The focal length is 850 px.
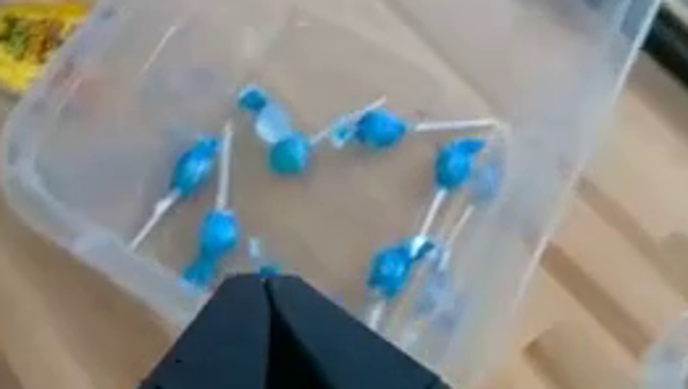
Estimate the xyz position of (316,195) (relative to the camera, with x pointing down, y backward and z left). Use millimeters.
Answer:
(1, -470, 17)

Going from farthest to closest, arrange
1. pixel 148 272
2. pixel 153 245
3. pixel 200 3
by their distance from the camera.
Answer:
1. pixel 200 3
2. pixel 153 245
3. pixel 148 272

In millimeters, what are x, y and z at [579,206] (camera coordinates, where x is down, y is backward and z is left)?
(6, -491, -124)

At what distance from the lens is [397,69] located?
20.03 inches

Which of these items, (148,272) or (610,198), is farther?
(610,198)

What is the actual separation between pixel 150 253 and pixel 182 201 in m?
0.034

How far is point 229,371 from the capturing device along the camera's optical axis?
0.250ft

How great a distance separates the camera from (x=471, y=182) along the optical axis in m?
0.487

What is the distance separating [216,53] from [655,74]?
0.254 metres

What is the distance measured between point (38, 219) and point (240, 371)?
0.783 ft

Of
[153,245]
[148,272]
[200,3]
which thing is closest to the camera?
[148,272]

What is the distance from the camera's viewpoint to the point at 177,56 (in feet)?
1.613

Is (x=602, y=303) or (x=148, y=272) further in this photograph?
(x=602, y=303)

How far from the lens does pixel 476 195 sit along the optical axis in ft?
1.588

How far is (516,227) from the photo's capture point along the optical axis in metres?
0.322

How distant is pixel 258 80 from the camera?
0.493m

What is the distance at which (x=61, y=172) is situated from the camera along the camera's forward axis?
1.487ft

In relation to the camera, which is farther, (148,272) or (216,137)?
(216,137)

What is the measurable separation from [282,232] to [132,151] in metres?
0.095

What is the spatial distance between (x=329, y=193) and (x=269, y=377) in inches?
15.36

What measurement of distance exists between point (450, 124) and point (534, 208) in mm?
182

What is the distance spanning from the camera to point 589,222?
489 mm

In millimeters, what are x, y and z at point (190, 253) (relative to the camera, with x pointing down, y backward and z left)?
(31, -446, 82)
